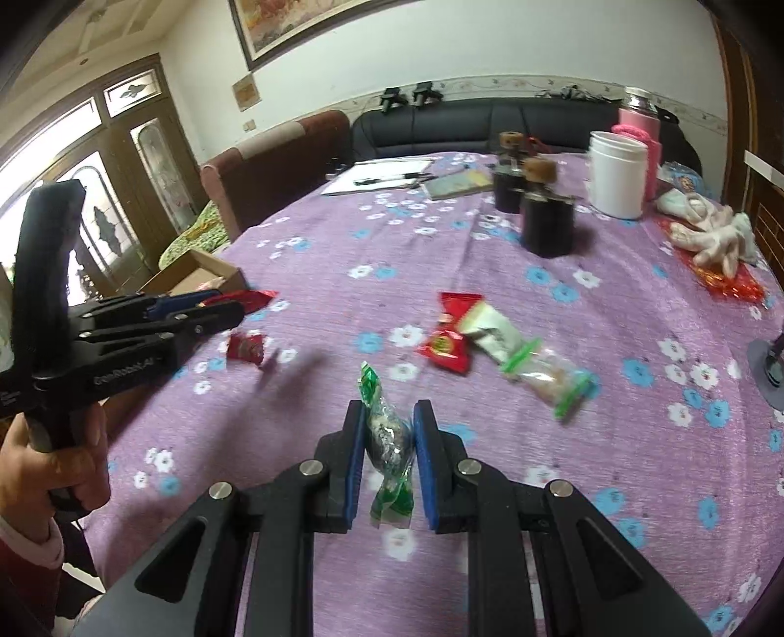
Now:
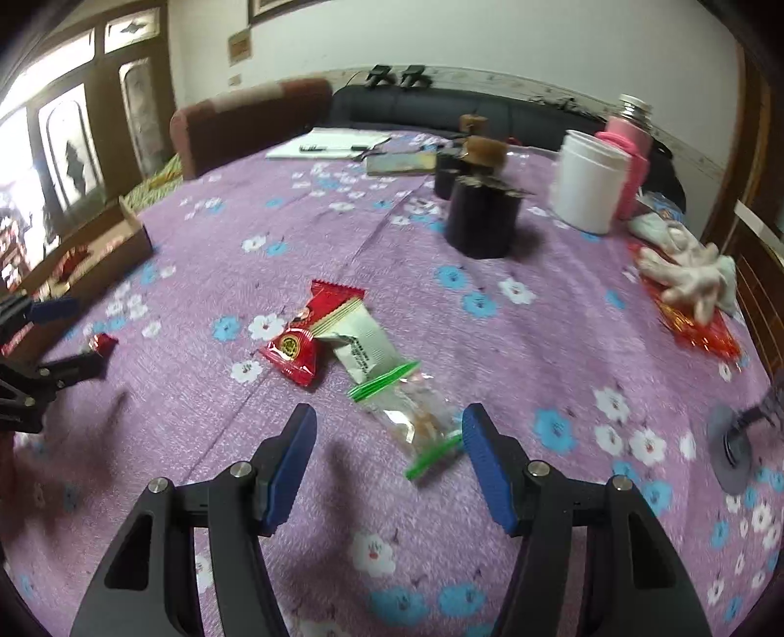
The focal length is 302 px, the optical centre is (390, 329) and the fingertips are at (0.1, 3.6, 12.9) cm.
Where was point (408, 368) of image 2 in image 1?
[533, 345]
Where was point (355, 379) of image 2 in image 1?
[499, 359]
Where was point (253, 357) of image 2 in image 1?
[404, 360]
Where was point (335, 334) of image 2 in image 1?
[478, 329]
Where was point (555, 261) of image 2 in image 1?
[608, 250]
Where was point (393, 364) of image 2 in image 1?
[521, 344]
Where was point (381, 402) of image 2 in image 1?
[526, 369]
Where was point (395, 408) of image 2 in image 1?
[537, 371]
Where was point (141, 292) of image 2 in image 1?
[256, 327]
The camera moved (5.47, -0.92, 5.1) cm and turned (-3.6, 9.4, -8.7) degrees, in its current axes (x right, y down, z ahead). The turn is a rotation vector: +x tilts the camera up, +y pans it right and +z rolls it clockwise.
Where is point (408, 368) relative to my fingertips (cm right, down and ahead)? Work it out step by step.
In image 1: (533, 345)
Lens distortion: too large to triangulate
Depth by eye ≈ 15.0 cm
Right of the camera = (x − centre x) × depth ÷ focal length = (408 − 390) × 15.0 ÷ 302 = 0.9 cm
Down from the camera = (y − centre y) × depth ÷ focal length = (368 − 329) × 15.0 ÷ 302 = 1.9 cm
From the fingertips = (right, down, depth) − fingertips = (0.9, 1.9, 15.0) − (0.1, 3.6, 12.9) = (0.8, -1.7, 2.1) cm
Between the fingers? no
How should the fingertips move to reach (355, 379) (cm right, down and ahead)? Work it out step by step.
In image 1: (499, 359)
Lens distortion: too large to triangulate
Depth by eye ≈ 14.8 cm
Right of the camera = (x − centre x) × depth ÷ focal length = (355 − 390) × 14.8 ÷ 302 = -1.7 cm
Down from the camera = (y − centre y) × depth ÷ focal length = (379 − 329) × 14.8 ÷ 302 = 2.5 cm
From the fingertips = (right, down, depth) − fingertips = (-1.7, 2.5, 14.8) − (0.1, 3.6, 12.9) = (-1.8, -1.1, 1.9) cm
Between the fingers? no
